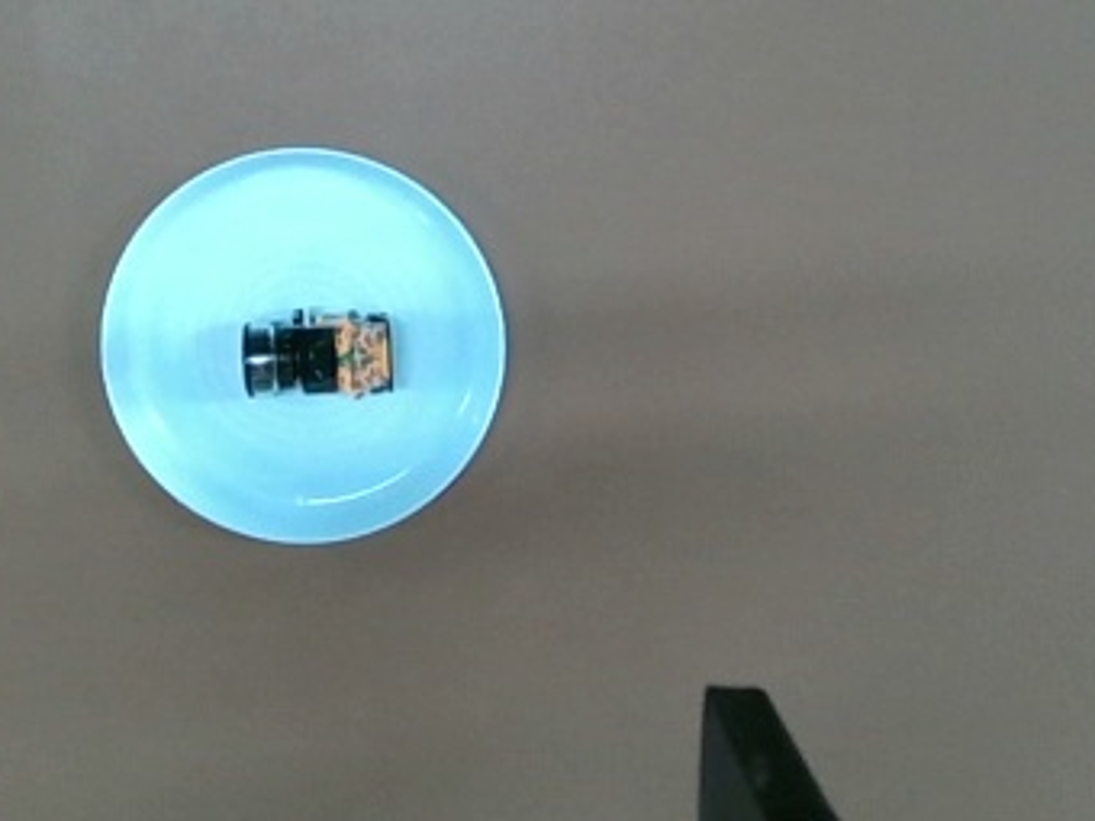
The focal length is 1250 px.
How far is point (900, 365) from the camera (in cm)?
59.8
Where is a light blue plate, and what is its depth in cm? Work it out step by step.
Pixel: (275, 233)
Edge pixels: (101, 346), (504, 346)
Apparent size = 504 - 101 = 403 px
Physical size ≈ 18.5 cm
Distance from the camera = focal length * physical size / apparent size = 1250 * 18.5 / 403 = 57.4 cm
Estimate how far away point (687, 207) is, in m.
0.585
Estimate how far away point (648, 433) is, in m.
0.599
